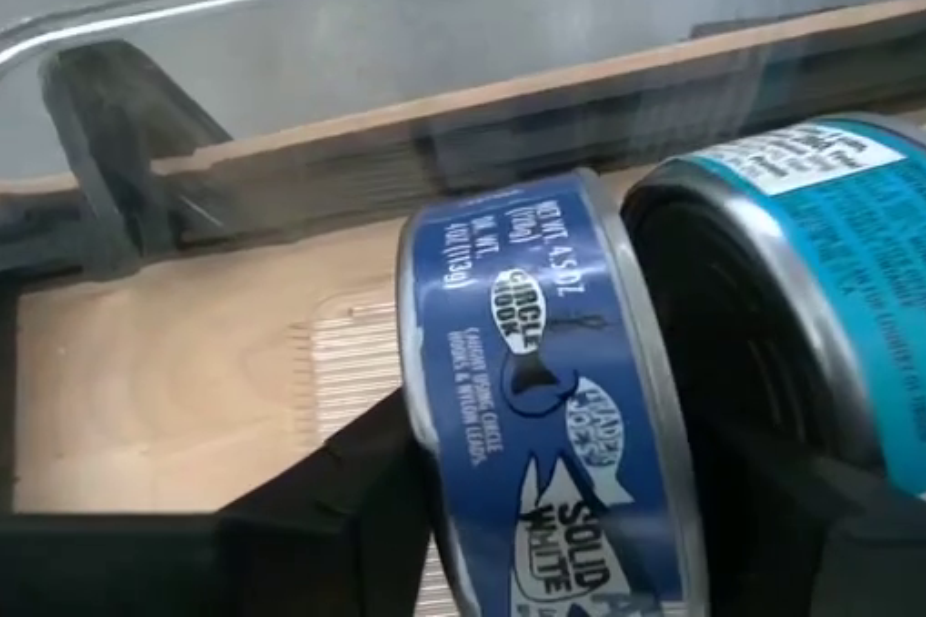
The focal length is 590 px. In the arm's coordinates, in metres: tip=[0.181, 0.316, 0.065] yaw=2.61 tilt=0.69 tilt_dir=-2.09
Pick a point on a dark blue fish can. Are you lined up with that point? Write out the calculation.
Dark blue fish can: at (539, 419)
Where the gripper would land if lowered straight down: (543, 398)
Offset right in the image ≈ -0.003 m
Offset up in the image ≈ -0.008 m
Image right, in the arm's axes = (cos(yaw), sin(yaw)) = (cos(2.61), sin(2.61)) = (-0.862, 0.507)
Image up, in the arm's axes = (-sin(yaw), cos(yaw)) = (-0.507, -0.862)
Move = offset right × image right + offset up × image up = -0.003 × (-0.862, 0.507) + (-0.008) × (-0.507, -0.862) = (0.007, 0.005) m
Goal = tip + move = (0.181, 0.316) + (0.007, 0.005) = (0.188, 0.321) m
Distance to move = √(0.007² + 0.005²) = 0.009 m
Lined up (within 0.02 m)? 0.009 < 0.02, so yes
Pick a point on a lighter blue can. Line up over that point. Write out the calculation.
Lighter blue can: at (848, 308)
Where the gripper would land if lowered straight down: (543, 398)
Offset right in the image ≈ 0.037 m
Offset up in the image ≈ 0.006 m
Image right, in the arm's axes = (cos(yaw), sin(yaw)) = (cos(2.61), sin(2.61)) = (-0.862, 0.507)
Image up, in the arm's axes = (-sin(yaw), cos(yaw)) = (-0.507, -0.862)
Move = offset right × image right + offset up × image up = 0.037 × (-0.862, 0.507) + 0.006 × (-0.507, -0.862) = (-0.035, 0.014) m
Goal = tip + move = (0.181, 0.316) + (-0.035, 0.014) = (0.146, 0.330) m
Distance to move = √((-0.035)² + 0.014²) = 0.038 m
Lined up before moving (within 0.02 m)? 0.038 ≥ 0.02, so no
